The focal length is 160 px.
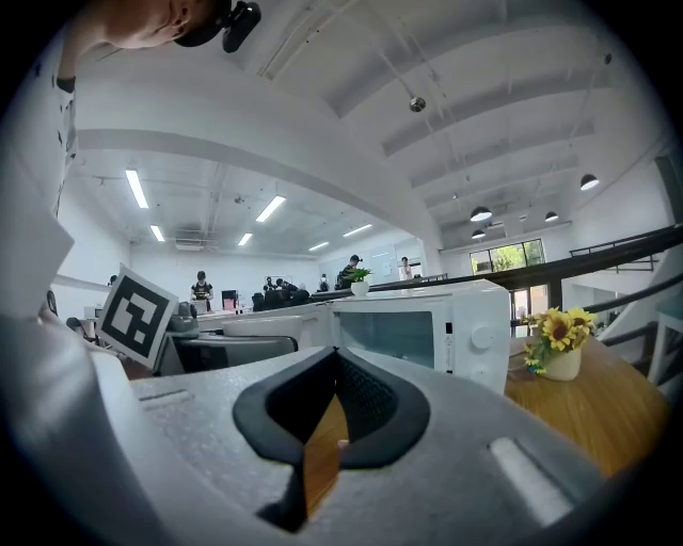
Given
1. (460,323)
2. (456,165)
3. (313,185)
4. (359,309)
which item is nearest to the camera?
(460,323)

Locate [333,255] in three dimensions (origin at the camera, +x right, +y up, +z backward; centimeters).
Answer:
(-25.6, 55.8, -569.1)

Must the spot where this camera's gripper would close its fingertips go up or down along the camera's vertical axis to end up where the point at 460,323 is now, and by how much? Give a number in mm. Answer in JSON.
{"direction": "down", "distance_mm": 38}

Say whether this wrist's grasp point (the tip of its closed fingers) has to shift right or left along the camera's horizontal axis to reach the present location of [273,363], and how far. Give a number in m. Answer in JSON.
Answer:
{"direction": "left", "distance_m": 0.030}

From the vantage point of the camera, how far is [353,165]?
205.6 centimetres

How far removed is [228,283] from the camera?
4972 mm

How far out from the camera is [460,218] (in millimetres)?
4746

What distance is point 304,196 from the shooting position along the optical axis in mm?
3679

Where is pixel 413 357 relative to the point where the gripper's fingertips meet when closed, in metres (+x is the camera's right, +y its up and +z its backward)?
(0.240, -0.225, -0.348)

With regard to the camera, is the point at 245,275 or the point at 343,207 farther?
the point at 245,275

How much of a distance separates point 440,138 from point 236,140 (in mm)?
3457

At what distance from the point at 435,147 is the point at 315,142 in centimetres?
270.1

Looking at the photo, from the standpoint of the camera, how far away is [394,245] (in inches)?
199.32

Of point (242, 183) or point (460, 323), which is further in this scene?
point (242, 183)

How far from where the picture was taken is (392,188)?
9.441ft

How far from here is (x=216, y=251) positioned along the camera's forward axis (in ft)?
15.720

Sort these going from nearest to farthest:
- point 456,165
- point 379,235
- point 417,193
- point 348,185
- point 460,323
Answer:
point 460,323
point 348,185
point 456,165
point 417,193
point 379,235

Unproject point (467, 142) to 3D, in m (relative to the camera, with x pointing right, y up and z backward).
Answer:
(2.624, 2.660, -2.263)

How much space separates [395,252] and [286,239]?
3737mm

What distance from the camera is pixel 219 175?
7.967 ft

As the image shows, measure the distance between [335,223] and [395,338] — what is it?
15.748 ft

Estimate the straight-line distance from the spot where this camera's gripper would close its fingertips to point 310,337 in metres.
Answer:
0.360

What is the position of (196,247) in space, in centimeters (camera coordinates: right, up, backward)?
(-481.7, 77.7, -432.3)

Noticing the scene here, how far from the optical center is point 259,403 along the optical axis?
0.046m

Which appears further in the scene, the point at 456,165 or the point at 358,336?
the point at 456,165

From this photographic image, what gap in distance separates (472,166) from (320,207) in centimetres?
393.9

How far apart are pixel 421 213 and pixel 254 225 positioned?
192.33 inches
